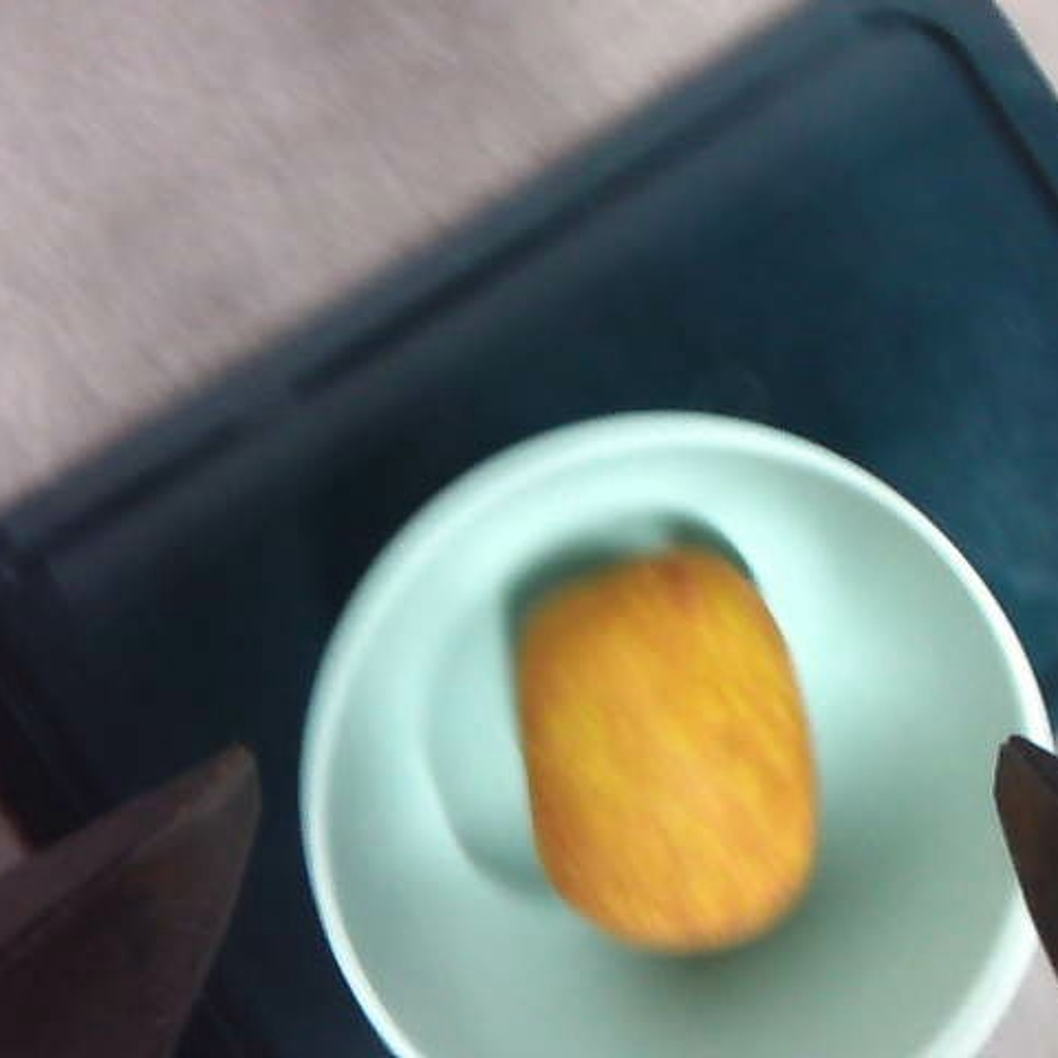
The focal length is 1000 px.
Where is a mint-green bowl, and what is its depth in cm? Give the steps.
Location: (911, 609)
Edges: (307, 735), (1050, 735)
Span in the image = 1050 − 307 = 743 px
Actual span ≈ 12.7 cm
Depth = focal length × actual span / span in the image = 1000 × 12.7 / 743 = 17.1 cm
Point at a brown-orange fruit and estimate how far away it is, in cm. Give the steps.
Location: (666, 750)
Edges: (639, 555), (697, 950)
Span in the image = √((697 − 639)² + (950 − 555)²) = 399 px
Actual span ≈ 7.4 cm
Depth = focal length × actual span / span in the image = 1000 × 7.4 / 399 = 18.5 cm
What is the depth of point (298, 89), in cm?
23.1
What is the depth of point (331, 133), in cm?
23.0
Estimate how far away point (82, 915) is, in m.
0.089
